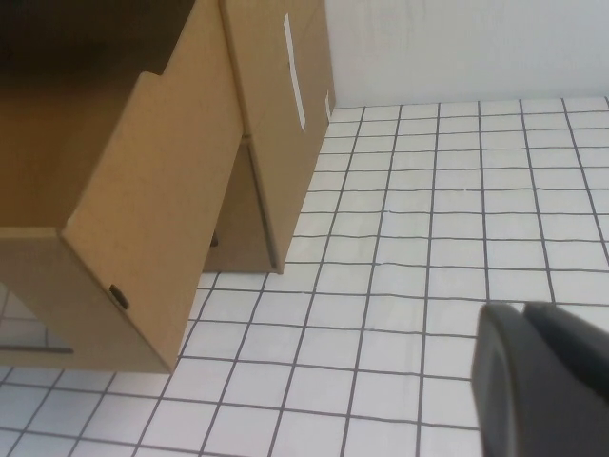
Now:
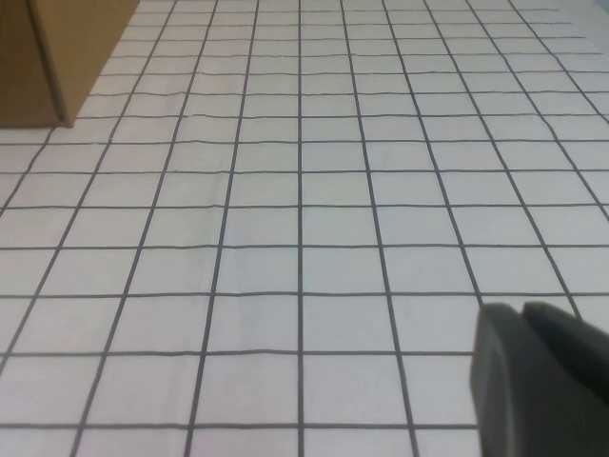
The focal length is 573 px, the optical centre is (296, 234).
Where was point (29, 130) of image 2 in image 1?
[247, 275]
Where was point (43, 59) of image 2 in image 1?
[265, 227]
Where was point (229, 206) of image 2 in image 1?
[424, 374]
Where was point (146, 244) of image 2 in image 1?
[353, 412]
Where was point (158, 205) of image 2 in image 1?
[360, 367]
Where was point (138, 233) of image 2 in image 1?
[345, 399]
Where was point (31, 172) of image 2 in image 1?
[254, 322]
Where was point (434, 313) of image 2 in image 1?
out of view
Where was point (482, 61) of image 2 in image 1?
out of view
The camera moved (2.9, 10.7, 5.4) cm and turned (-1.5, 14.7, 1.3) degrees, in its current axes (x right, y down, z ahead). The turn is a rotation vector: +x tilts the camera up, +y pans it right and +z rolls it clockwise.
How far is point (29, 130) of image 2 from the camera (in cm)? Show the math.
In image 1: (247, 275)
Lens distortion: small
Corrected for the turn = (247, 275) rotated by (1.5, -14.7, -1.3) degrees = (93, 265)
Parallax in y = 265 − 130 = 135 px
Pixels from centre = 265 − 234 = 31 px
Depth = (focal length × move down − pixels from centre × move ahead) ÷ parallax = (573 × 10.7 − 31 × 5.4) ÷ 135 = (6131.1 − 167.4) ÷ 135 = 5963.7 ÷ 135 = 44.2 cm
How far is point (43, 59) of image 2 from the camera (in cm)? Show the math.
In image 1: (265, 227)
Lens distortion: small
Corrected for the turn = (265, 227) rotated by (1.5, -14.7, -1.3) degrees = (112, 214)
Parallax in y = 214 − 59 = 155 px
Pixels from centre = 214 − 234 = -20 px
Depth = (focal length × move down − pixels from centre × move ahead) ÷ parallax = (573 × 10.7 − (-20) × 5.4) ÷ 155 = (6131.1 − (-108)) ÷ 155 = 6239.1 ÷ 155 = 40.3 cm
